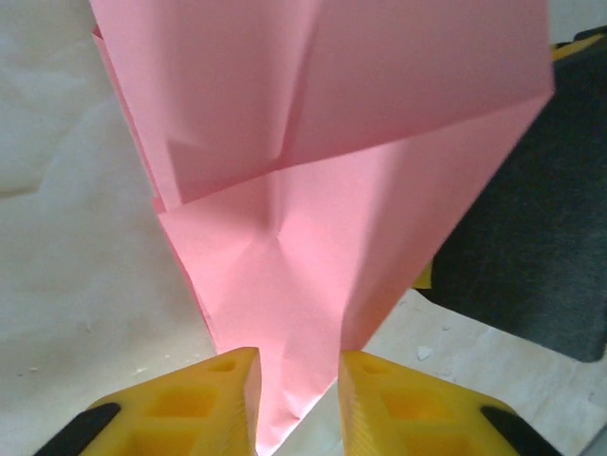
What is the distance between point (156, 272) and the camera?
0.11m

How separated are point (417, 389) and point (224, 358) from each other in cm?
4.1

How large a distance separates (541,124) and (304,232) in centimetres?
5.5

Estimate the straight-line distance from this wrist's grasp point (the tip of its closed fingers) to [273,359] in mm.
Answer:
24

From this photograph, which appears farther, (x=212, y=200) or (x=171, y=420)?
(x=212, y=200)

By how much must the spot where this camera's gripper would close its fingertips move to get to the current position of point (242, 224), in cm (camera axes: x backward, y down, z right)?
(-1.2, -3.6, -1.6)

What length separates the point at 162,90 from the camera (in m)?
0.10

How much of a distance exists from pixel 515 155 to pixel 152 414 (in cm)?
7.4

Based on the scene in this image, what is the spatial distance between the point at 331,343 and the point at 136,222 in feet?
0.21

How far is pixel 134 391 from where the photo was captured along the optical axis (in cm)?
6.8

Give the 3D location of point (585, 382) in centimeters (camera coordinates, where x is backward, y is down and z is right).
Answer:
(-22.9, 9.4, 17.9)

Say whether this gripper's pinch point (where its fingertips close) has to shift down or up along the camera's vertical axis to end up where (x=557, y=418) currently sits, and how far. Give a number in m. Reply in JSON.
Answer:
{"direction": "down", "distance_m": 0.077}

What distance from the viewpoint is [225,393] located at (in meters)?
0.07

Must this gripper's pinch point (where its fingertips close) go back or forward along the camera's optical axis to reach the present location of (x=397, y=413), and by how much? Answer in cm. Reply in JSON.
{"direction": "back", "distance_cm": 2.3}

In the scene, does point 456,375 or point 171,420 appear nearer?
point 171,420

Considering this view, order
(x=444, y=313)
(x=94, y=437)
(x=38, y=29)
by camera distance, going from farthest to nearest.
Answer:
(x=444, y=313)
(x=38, y=29)
(x=94, y=437)

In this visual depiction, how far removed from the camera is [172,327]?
0.378 feet

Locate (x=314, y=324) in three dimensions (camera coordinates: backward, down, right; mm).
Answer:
(-101, 25, 5)

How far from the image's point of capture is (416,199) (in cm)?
6.9

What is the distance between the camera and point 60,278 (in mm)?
100

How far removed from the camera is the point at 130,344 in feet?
0.36

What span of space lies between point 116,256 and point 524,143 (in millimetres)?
102

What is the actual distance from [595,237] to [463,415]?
3.6 cm

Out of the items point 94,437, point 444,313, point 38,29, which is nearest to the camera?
point 94,437

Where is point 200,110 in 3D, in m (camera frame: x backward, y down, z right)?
(-0.103, -0.033, -0.027)

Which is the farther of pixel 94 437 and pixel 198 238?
pixel 198 238

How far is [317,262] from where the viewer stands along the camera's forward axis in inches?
3.71
